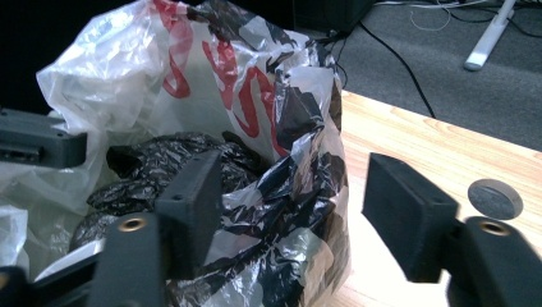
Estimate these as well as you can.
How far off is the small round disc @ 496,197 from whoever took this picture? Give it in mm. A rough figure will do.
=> 302 mm or so.
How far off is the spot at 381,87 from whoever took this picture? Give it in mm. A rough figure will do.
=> 1250 mm or so.
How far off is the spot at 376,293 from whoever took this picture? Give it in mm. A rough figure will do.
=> 274 mm or so.
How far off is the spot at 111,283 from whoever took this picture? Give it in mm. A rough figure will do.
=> 50 mm or so.
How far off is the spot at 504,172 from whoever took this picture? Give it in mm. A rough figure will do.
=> 315 mm or so.
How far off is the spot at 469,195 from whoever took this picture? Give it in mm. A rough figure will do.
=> 308 mm or so.
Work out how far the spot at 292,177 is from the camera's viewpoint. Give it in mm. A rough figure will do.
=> The spot at 292,177 sits about 137 mm away.
